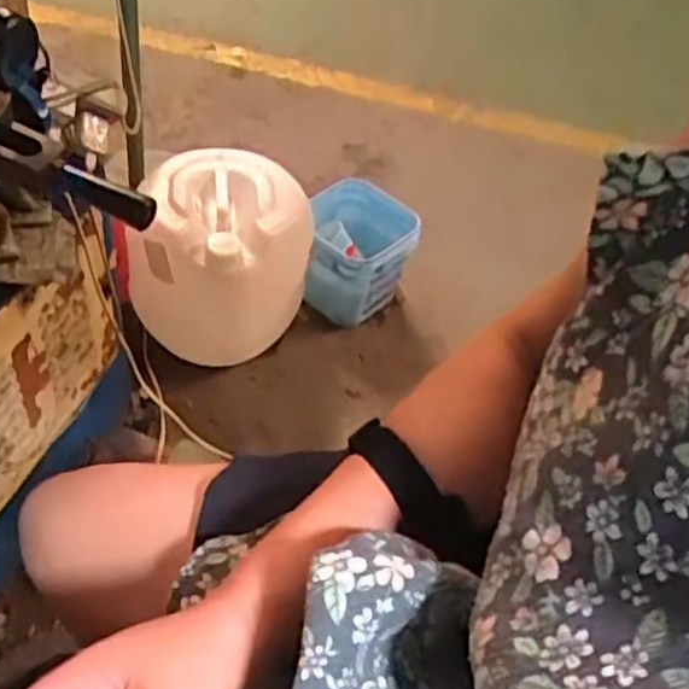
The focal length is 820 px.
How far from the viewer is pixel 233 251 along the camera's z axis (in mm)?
1373

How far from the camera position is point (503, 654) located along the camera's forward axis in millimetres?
278

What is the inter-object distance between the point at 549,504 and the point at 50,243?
770mm

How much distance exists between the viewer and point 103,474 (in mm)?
603

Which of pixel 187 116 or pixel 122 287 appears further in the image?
pixel 187 116

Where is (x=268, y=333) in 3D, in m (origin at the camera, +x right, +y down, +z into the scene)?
(-0.157, -0.022, 1.630)

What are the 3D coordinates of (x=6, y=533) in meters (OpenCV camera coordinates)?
(-0.496, 0.278, 1.140)

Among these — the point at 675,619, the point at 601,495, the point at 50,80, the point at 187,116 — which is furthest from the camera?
the point at 187,116

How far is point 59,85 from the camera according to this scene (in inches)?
35.28

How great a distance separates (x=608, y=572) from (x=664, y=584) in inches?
0.75

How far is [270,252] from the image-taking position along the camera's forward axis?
1.457m

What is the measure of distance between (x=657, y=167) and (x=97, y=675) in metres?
0.298

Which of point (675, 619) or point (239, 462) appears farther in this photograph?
point (239, 462)

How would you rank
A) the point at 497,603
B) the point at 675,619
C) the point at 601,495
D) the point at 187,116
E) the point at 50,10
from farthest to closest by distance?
the point at 50,10 > the point at 187,116 > the point at 497,603 > the point at 601,495 > the point at 675,619

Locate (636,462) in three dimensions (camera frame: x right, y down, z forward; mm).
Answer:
(83, 34, 254)

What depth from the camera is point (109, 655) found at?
354 millimetres

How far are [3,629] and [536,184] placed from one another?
165.6cm

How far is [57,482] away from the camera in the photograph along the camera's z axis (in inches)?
23.70

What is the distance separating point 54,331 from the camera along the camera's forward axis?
1.043m

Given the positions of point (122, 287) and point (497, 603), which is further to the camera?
point (122, 287)

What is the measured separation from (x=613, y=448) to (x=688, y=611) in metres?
0.050

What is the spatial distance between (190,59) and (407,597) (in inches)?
94.53

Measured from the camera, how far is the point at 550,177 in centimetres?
224.5
